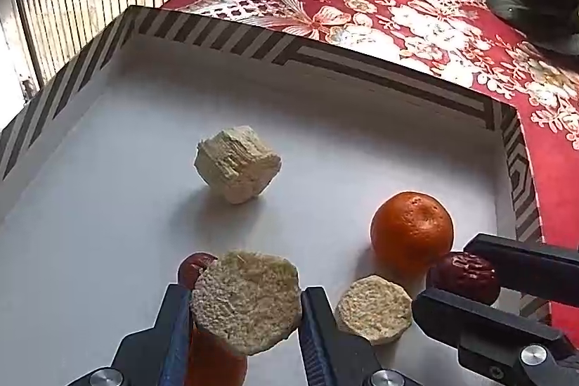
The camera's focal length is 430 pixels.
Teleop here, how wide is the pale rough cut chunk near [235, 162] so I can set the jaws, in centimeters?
I'd put it at 3.1cm.
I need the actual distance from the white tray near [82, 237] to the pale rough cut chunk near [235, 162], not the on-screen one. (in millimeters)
The distance is about 71mm.
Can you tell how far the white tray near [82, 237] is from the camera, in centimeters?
About 17.1cm from the camera.
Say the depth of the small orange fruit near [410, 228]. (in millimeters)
Somewhere near 152mm.
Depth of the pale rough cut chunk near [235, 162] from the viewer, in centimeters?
The depth is 16.7cm.
